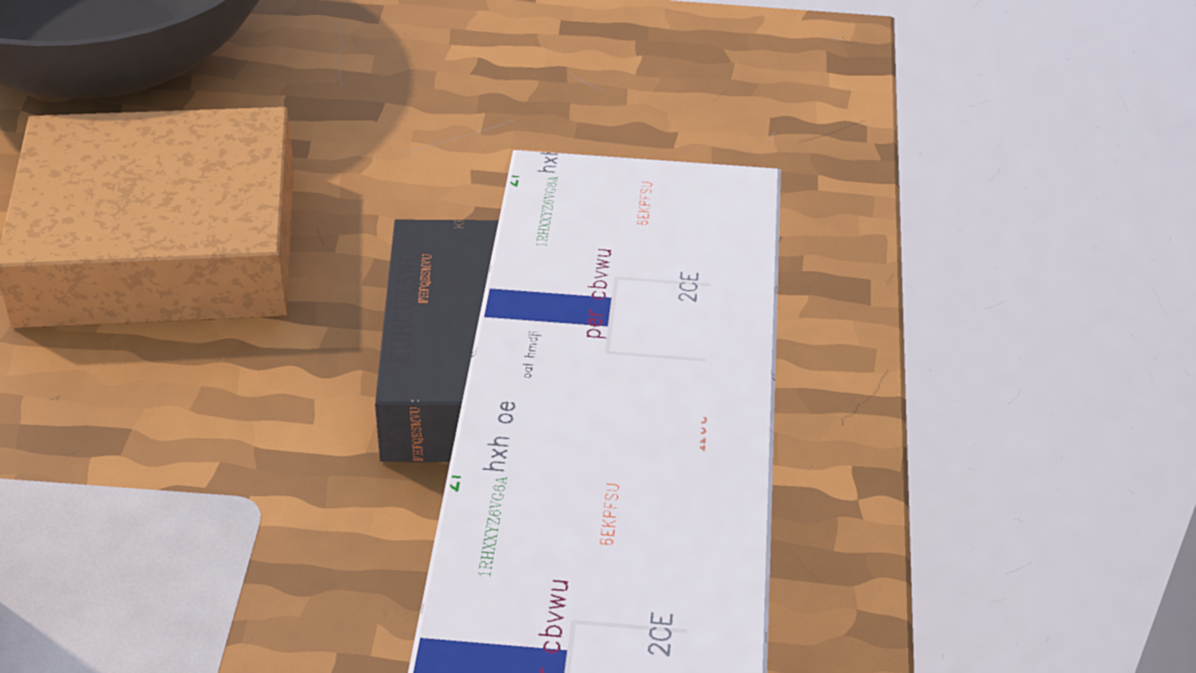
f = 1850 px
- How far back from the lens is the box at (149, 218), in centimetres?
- roughly 63.0 cm
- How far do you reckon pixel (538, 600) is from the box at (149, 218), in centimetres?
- roughly 36.4 cm
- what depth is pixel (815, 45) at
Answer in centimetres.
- roughly 76.4 cm
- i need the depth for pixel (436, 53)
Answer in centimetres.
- roughly 75.4 cm
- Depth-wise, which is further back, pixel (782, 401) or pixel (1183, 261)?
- pixel (1183, 261)
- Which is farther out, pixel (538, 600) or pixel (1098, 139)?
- pixel (1098, 139)
